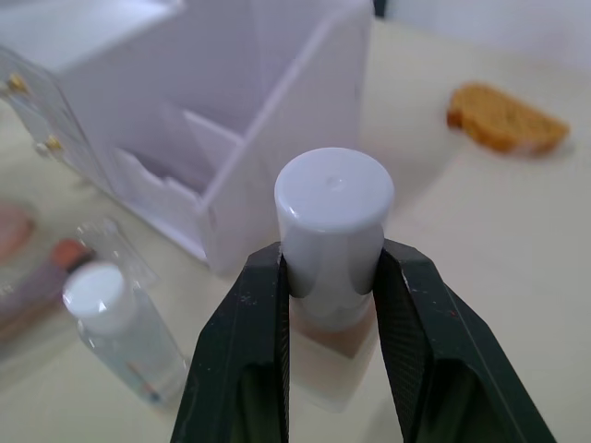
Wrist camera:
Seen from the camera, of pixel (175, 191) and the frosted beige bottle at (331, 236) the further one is pixel (175, 191).
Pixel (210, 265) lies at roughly 258 mm from the camera.
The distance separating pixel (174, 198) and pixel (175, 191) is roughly 10 mm.
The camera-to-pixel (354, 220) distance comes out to 73 mm.
